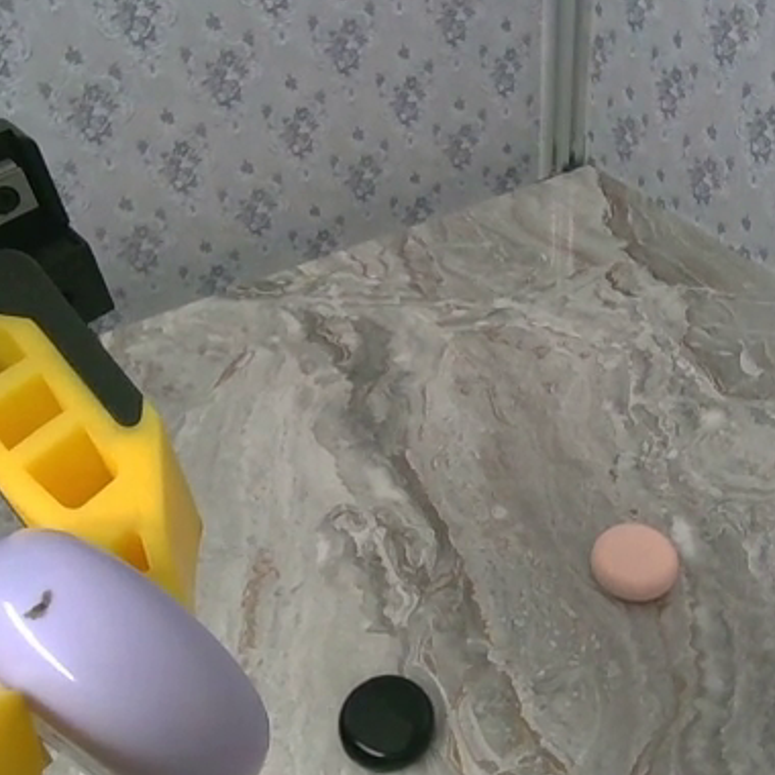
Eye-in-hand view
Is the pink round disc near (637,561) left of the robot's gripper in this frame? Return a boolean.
False
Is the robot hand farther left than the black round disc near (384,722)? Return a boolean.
False
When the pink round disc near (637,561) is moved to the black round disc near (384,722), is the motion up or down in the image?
Down
